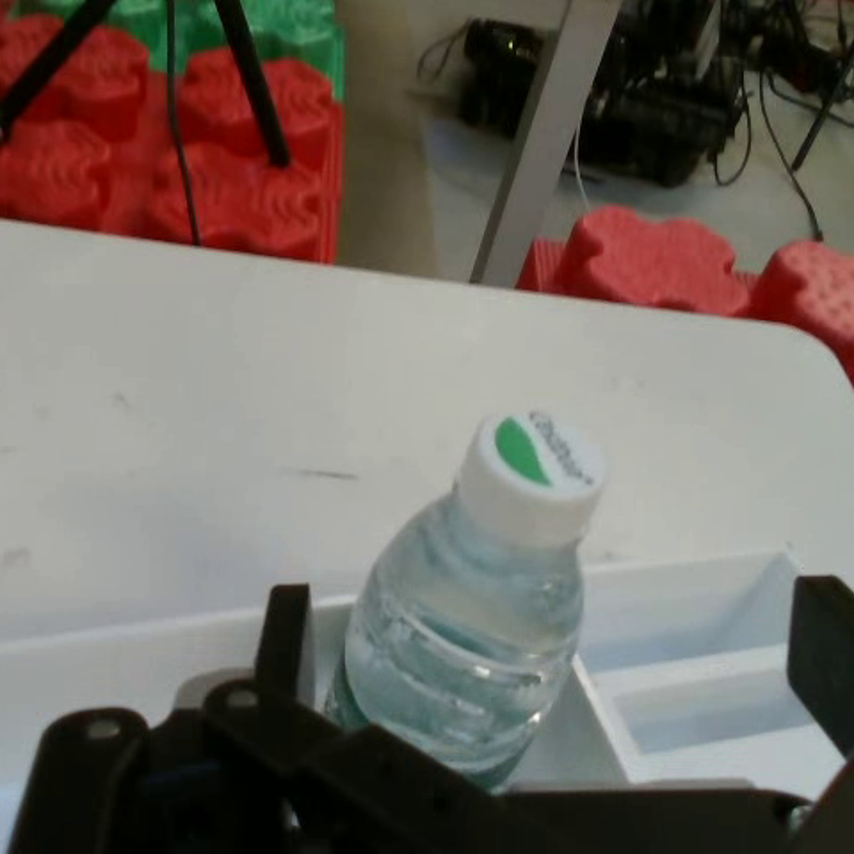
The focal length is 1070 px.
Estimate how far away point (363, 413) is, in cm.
52.7
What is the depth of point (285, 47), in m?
0.922
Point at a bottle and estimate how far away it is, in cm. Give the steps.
Pixel: (461, 639)
Endpoints: (389, 547), (579, 627)
Span in the image = √((579 - 389)² + (627 - 547)²) = 206 px
Physical span ≈ 5.2 cm
Distance from the camera = focal length · physical span / span in the image = 1070 · 5.2 / 206 = 27.0 cm
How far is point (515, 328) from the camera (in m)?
0.598
